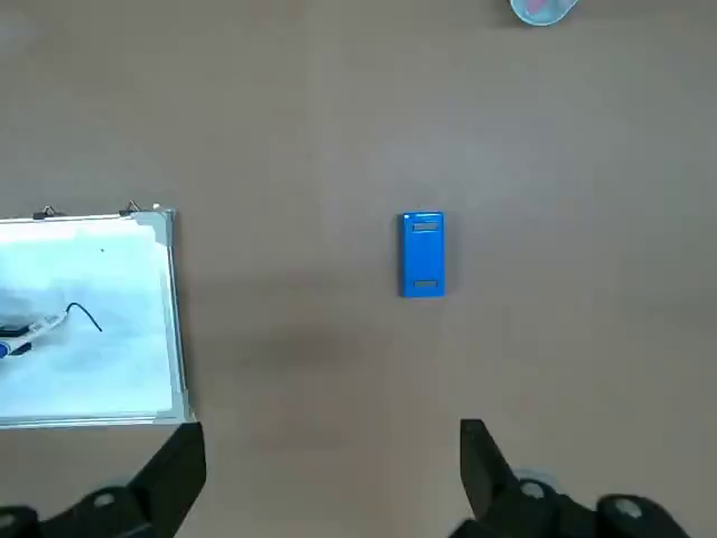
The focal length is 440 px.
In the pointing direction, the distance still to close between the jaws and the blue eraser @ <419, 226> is 40.0 centimeters.
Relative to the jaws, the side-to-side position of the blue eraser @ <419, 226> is 8.2 centimeters to the right.
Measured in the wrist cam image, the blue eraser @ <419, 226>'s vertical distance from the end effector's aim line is 6.4 centimeters up.
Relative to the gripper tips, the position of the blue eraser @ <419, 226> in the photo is higher.
